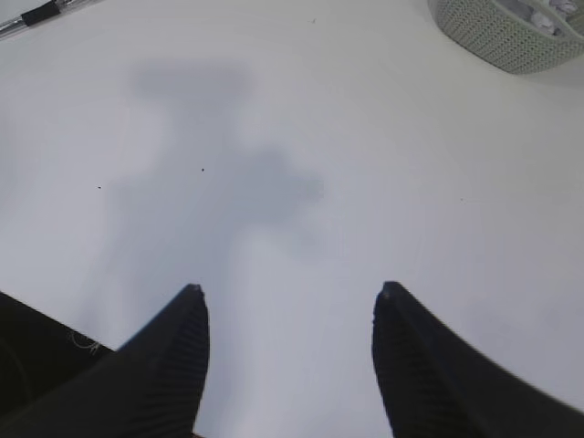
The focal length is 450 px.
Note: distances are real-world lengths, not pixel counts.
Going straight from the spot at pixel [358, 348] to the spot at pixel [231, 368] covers 104 millimeters.
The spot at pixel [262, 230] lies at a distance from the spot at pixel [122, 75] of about 181 millimeters.
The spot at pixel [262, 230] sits 380 millimeters from the camera.
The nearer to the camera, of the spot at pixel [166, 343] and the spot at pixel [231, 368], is the spot at pixel [166, 343].
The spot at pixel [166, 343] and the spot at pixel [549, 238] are 425 millimeters apart.
